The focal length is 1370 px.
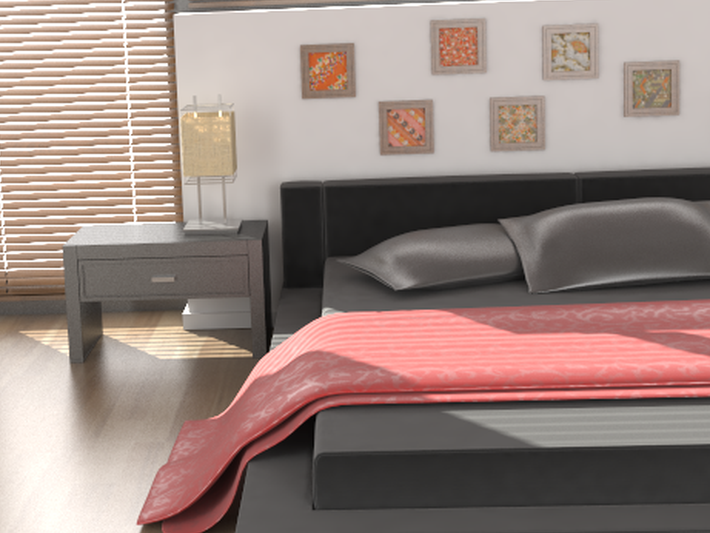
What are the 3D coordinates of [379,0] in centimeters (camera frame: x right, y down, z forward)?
(10, -104, 530)

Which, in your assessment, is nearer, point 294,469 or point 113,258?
point 294,469

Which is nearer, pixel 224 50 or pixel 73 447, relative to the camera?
pixel 73 447

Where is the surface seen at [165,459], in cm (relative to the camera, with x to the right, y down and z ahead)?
(-53, 54, 383)

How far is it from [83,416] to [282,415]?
3.79 feet

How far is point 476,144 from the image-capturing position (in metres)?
5.11

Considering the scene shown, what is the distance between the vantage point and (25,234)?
544 cm

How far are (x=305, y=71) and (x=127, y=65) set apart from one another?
0.76 meters

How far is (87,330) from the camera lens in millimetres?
4885

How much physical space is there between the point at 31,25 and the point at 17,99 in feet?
0.99

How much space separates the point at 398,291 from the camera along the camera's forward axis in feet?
14.4

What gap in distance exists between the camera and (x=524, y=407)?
10.6ft

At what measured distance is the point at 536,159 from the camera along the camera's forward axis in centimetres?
513

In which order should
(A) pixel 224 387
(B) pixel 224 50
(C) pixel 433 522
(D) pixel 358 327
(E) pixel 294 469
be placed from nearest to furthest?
(C) pixel 433 522 < (E) pixel 294 469 < (D) pixel 358 327 < (A) pixel 224 387 < (B) pixel 224 50

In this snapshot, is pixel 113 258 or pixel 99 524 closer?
pixel 99 524

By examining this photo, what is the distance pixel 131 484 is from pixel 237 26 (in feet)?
6.60

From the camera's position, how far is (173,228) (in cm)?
499

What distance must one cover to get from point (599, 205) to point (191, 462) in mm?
1683

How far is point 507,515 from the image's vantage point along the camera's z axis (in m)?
2.91

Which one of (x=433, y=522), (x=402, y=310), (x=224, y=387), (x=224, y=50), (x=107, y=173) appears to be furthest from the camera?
(x=107, y=173)

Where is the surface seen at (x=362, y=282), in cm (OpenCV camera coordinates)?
(2, 5, 454)

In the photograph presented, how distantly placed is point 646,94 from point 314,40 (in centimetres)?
123

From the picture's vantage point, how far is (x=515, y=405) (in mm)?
3231
